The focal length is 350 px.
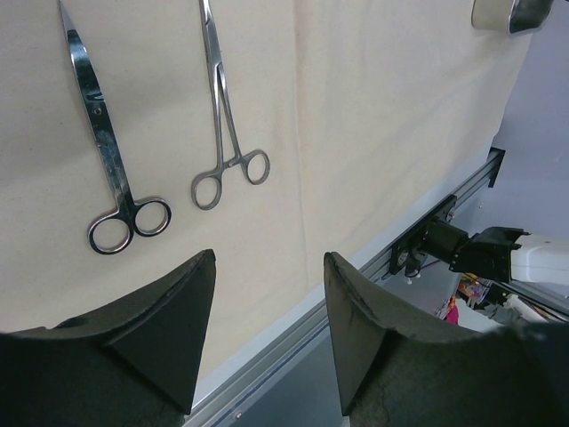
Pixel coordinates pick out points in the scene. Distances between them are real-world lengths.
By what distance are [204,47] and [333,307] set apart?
170 mm

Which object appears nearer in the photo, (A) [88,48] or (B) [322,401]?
(A) [88,48]

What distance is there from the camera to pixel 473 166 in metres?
0.659

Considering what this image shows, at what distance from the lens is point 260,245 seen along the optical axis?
1.041 feet

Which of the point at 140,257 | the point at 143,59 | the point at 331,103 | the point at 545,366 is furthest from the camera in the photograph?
the point at 331,103

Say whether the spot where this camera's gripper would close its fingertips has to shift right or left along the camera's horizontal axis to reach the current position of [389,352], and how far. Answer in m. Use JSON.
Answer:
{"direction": "right", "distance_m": 0.023}

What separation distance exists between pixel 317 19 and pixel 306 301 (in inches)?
11.71

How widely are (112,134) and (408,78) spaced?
30.9cm

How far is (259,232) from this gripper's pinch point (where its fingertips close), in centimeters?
16.0

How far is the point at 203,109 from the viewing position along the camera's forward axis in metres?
0.223

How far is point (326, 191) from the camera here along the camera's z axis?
0.354 meters

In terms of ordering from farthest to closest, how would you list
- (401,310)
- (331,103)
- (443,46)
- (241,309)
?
(443,46)
(241,309)
(331,103)
(401,310)

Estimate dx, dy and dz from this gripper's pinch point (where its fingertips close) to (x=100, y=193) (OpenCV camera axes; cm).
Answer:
(-10.0, -3.1, 5.1)

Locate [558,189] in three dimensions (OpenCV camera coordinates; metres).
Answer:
(0.559, -0.056, 0.699)

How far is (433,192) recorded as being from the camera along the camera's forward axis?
0.568 m

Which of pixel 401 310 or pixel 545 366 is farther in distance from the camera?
pixel 401 310

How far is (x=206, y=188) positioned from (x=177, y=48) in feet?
0.303

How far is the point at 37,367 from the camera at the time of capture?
4.7 cm

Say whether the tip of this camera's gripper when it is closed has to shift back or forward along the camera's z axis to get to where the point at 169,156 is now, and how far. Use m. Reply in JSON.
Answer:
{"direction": "forward", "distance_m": 0.071}

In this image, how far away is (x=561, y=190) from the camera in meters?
0.696

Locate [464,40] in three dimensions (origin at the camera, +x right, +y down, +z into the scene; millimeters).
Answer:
(222, -216, 422)

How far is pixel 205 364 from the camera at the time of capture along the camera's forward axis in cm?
33.5

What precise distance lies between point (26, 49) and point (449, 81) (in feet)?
1.457

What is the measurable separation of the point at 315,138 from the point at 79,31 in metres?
0.192

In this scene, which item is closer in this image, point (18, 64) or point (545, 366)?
point (545, 366)

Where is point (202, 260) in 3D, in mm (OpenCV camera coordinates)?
(-29, 16, 128)

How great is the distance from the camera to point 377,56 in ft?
1.053
